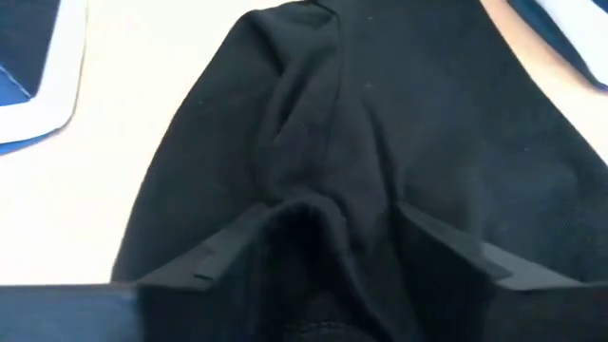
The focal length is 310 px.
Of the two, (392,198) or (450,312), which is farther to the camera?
(392,198)

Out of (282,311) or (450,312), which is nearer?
(450,312)

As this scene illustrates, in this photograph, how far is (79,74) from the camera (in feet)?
0.39

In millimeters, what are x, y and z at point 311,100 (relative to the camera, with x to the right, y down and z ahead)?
(3, -30, 128)

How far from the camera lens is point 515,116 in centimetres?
14.0

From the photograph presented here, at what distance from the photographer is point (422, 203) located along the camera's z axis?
118mm

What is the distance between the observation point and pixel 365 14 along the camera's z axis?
0.491ft

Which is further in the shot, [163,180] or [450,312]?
[163,180]

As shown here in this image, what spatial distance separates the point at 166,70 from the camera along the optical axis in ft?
0.43

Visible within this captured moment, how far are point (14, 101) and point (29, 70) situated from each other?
1.5 cm

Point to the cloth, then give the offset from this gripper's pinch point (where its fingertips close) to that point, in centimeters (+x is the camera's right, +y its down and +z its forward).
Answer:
[304, 223], offset (-1.0, 0.0, 0.1)

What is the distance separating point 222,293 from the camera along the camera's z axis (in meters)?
0.06

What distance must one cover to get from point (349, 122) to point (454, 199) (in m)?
0.05

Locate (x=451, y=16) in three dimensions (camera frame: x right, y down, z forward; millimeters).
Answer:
(75, -79, 155)

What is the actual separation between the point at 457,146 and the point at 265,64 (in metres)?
0.09

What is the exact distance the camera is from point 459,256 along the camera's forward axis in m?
0.07

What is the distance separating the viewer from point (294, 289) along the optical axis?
104mm

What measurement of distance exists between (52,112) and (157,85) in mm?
38
